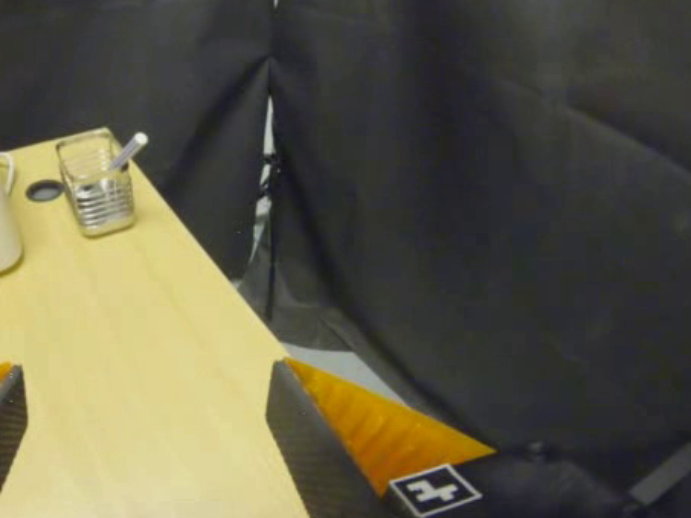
The camera is separated from the point at (530, 197) by 27.1 inches.
From the lens, the point at (212, 509) is about 12.7 inches away.
Going straight from the point at (316, 166) to the point at (501, 32) covers 20.8 inches.
The range from the camera to the point at (159, 238) is 21.4 inches.
The real-world distance between the point at (116, 406) and the point at (159, 238) is approximately 9.9 inches.
Comparing how far the point at (116, 406) and the point at (170, 338) are from the camera, the farther is the point at (170, 338).
The vector from the point at (530, 197) to the point at (212, 509) has a length of 23.6 inches.
The point at (316, 166) sits 39.4 inches from the camera.
